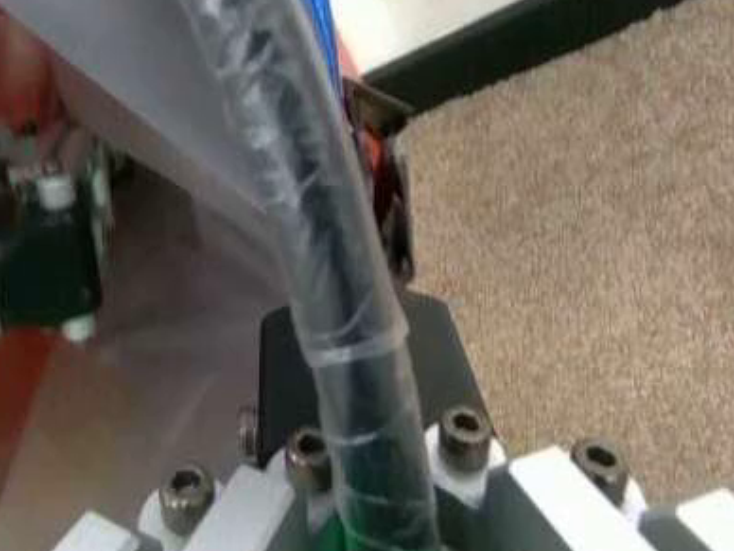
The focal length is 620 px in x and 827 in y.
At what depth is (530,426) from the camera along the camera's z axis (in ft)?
1.388

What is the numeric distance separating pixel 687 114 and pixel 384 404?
457 mm

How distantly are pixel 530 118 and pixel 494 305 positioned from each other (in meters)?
0.130

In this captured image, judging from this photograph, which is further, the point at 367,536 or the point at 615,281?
the point at 615,281

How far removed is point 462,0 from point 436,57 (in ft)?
0.139

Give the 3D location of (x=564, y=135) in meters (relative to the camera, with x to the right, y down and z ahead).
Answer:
(0.151, -0.081, 0.503)

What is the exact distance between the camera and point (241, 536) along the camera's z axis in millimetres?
75

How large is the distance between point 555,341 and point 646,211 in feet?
0.305

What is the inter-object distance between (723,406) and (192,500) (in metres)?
0.378

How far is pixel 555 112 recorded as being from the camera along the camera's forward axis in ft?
1.686

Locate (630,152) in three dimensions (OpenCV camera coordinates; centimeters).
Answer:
(18.8, -6.7, 47.4)

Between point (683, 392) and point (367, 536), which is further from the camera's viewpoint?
point (683, 392)

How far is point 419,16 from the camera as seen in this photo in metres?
0.520

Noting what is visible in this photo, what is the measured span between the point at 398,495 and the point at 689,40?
49.0cm

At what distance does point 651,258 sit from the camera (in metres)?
0.437

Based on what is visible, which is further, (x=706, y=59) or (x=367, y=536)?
(x=706, y=59)

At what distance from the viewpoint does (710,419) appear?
15.13 inches

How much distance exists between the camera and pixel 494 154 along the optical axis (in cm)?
52.3

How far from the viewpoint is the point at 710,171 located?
0.444 meters

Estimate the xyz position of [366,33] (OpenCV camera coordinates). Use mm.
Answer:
(-3, -155, 531)

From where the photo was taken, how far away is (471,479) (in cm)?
9.6
